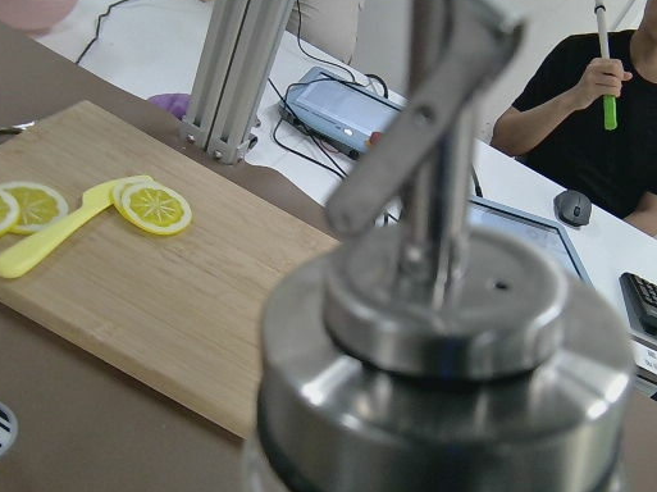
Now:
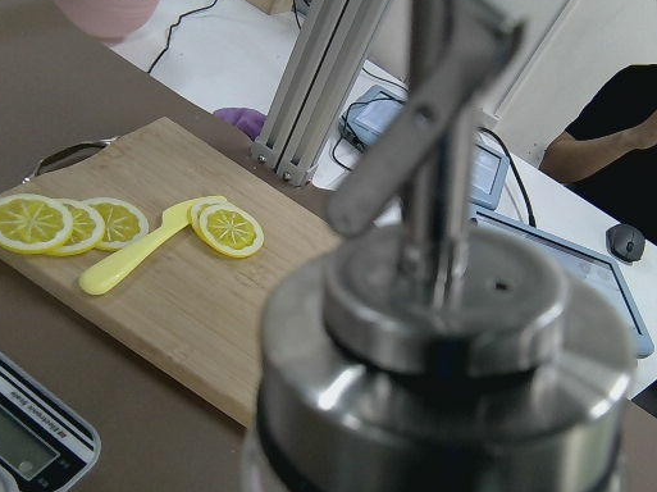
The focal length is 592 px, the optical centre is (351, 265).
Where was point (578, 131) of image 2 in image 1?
[522, 103]
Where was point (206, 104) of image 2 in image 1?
[140, 92]
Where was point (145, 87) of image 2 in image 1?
[66, 73]
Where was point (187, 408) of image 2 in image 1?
[114, 386]
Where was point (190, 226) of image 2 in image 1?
[112, 206]
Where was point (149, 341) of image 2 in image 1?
[69, 321]
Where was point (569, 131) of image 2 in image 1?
[515, 105]
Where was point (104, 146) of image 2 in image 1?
[20, 132]
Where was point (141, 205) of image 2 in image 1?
[59, 187]
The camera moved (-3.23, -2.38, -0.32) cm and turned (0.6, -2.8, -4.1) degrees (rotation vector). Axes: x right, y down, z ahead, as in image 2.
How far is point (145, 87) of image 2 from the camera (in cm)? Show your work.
In image 1: (66, 73)
Lens distortion: small
Without the rotation = (66, 73) rotated by (-0.6, 2.8, 4.1) degrees = (115, 65)
Parallax in x = 115 - 145 = -30 px
Pixels from centre = 115 - 351 = -236 px
Depth = (focal length * move right - pixels from centre * move ahead) / parallax = (592 * (-3.23) - (-236) * (-0.32)) / (-30) = (-1912.16 - 75.52) / (-30) = -1987.68 / (-30) = 66.3 cm
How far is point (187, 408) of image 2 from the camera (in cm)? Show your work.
In image 1: (114, 386)
Lens distortion: small
Without the rotation = (114, 386) rotated by (-0.6, 2.8, 4.1) degrees = (138, 374)
Parallax in x = 138 - 187 = -49 px
Pixels from centre = 138 - 351 = -213 px
Depth = (focal length * move right - pixels from centre * move ahead) / parallax = (592 * (-3.23) - (-213) * (-0.32)) / (-49) = (-1912.16 - 68.16) / (-49) = -1980.32 / (-49) = 40.4 cm
